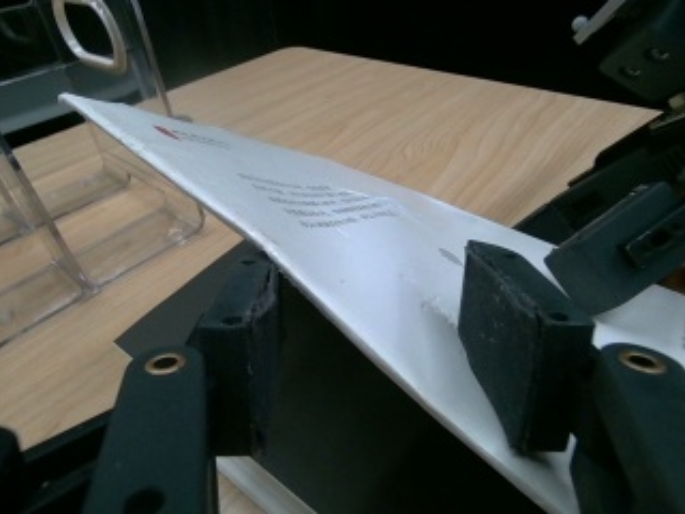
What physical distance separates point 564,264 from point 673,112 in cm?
10.7

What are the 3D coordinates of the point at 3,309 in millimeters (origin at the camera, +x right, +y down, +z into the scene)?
(-187, 29, 249)

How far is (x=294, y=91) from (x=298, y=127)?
0.310 feet

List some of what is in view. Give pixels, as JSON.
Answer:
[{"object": "cover", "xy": [356, 243]}]

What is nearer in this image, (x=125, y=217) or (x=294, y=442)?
(x=294, y=442)

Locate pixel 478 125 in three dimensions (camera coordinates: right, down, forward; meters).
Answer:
(0.114, -0.111, 0.394)

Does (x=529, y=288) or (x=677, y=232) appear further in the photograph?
(x=677, y=232)

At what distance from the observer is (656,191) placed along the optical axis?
141 millimetres

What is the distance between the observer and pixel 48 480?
0.060m

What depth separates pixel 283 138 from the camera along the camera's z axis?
0.400 meters

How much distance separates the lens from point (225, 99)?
1.591ft

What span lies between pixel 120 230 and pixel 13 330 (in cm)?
9.2

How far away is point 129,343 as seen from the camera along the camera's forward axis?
22.5cm

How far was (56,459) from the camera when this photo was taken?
0.060m

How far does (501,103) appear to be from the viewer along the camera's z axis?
0.428 metres

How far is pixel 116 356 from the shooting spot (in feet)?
0.725

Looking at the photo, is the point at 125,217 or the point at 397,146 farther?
the point at 397,146

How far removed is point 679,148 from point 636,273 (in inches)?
2.96
